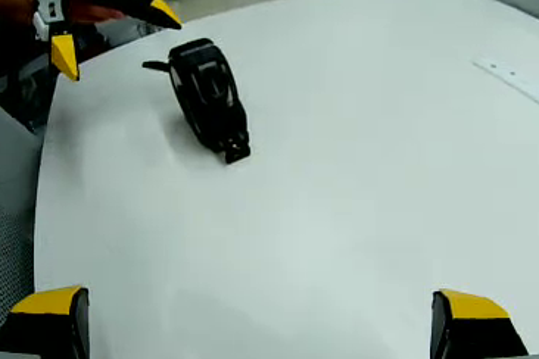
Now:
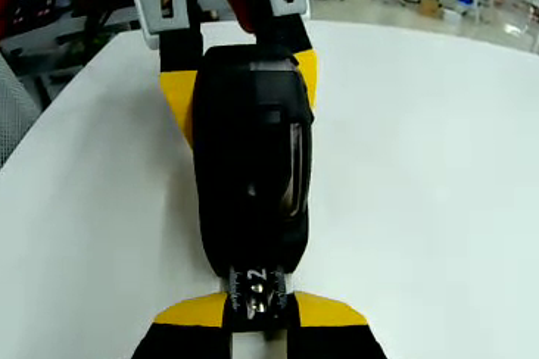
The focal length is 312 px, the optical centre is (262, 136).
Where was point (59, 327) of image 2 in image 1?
[144, 216]
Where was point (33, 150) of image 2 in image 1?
[56, 157]
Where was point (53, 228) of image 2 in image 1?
[107, 180]
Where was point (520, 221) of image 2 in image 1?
[377, 81]
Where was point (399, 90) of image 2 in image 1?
[280, 40]
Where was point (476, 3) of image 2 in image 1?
out of view
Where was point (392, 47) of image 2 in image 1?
[268, 14]
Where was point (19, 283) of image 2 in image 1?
[102, 215]
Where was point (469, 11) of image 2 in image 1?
out of view
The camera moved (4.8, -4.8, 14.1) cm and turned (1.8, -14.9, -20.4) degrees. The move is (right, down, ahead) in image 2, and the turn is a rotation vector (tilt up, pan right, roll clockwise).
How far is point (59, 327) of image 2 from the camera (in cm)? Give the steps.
In image 1: (144, 216)
Lens distortion: too large to triangulate
Depth by eye ~ 10.6 cm
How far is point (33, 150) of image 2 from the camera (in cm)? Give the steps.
In image 1: (56, 157)
Lens distortion: too large to triangulate
Depth by eye ~ 21.7 cm
